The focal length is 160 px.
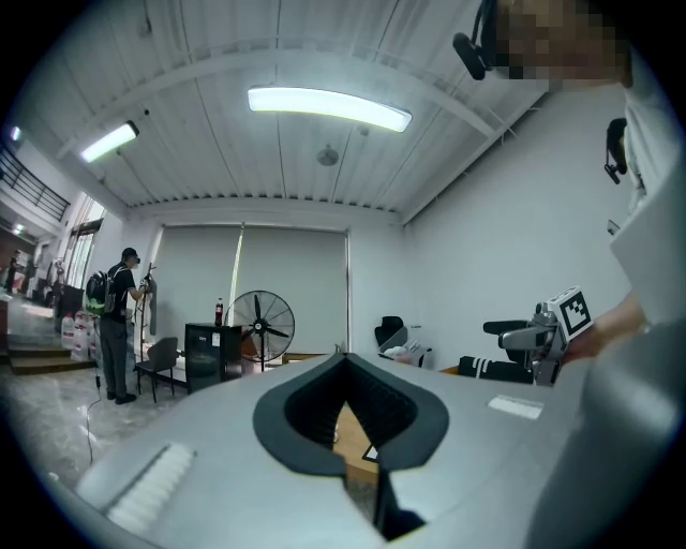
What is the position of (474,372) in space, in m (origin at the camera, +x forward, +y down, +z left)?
(1.221, 0.989, -1.339)

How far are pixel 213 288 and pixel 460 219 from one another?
3.487 metres

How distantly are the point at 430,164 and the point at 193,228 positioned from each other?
3.746 m

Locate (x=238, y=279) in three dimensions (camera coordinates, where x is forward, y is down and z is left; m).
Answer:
(2.172, 0.062, 1.539)

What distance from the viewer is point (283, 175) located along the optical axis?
73.18 inches

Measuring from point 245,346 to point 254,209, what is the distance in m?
1.933

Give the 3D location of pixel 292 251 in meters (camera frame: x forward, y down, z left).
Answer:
(2.440, -0.369, 0.776)

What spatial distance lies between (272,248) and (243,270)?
55.8cm

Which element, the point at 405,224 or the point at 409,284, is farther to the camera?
the point at 405,224

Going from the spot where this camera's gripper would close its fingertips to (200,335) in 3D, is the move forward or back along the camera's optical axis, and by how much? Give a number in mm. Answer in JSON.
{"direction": "forward", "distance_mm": 904}

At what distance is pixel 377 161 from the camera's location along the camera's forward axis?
5.508 ft

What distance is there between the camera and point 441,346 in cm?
182.9

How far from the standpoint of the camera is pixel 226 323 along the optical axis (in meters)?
1.476

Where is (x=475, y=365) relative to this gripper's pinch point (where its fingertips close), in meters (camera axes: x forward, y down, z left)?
(1.148, 0.872, -1.360)

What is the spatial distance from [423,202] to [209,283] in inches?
133.85

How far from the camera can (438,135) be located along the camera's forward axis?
1.241 m

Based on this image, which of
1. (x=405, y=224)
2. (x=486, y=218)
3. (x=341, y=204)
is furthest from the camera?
(x=405, y=224)

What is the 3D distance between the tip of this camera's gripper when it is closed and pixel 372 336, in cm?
226.1

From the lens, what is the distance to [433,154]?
1494mm

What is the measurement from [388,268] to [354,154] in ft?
5.455

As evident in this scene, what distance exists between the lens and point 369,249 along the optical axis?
2.508 metres

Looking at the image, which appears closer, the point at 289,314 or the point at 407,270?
the point at 289,314

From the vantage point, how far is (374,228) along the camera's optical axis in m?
2.626

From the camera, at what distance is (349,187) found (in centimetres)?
212.6

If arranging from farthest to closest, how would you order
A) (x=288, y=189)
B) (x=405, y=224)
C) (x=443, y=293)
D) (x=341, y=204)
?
(x=405, y=224), (x=341, y=204), (x=288, y=189), (x=443, y=293)

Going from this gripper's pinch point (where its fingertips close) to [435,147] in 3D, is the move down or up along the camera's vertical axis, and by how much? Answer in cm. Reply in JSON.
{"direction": "up", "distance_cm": 149.2}
